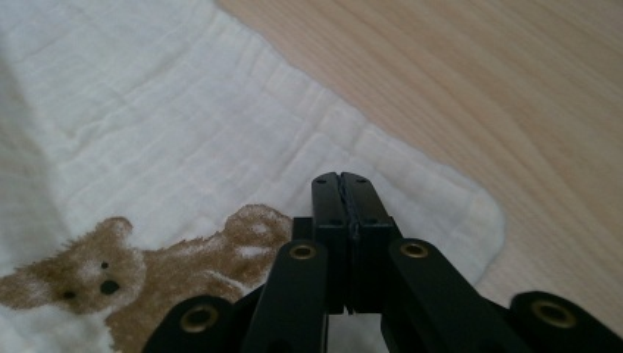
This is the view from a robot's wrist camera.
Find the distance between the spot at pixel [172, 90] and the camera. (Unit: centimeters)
13.3 centimeters.

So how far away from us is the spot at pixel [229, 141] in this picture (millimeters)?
That's 124 millimeters.

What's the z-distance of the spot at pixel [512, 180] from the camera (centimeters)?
12.1 centimeters.

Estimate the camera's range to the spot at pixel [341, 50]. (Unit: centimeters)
Maybe 14.3 centimeters.

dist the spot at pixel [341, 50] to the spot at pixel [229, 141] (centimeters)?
I'd say 6.5 centimeters.

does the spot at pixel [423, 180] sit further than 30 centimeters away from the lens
No.

